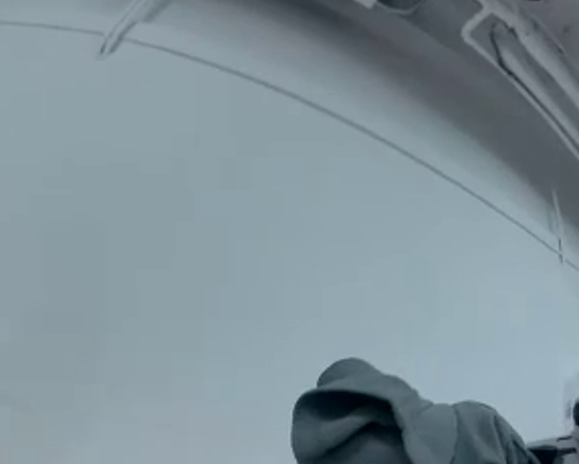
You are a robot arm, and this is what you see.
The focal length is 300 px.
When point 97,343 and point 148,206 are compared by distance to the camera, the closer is point 97,343.
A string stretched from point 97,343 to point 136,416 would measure 0.20 metres.
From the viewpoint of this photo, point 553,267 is 1.55 metres away.
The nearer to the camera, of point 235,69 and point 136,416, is point 136,416.
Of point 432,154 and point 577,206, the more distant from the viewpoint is point 577,206.
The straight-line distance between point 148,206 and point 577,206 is 3.33 metres.
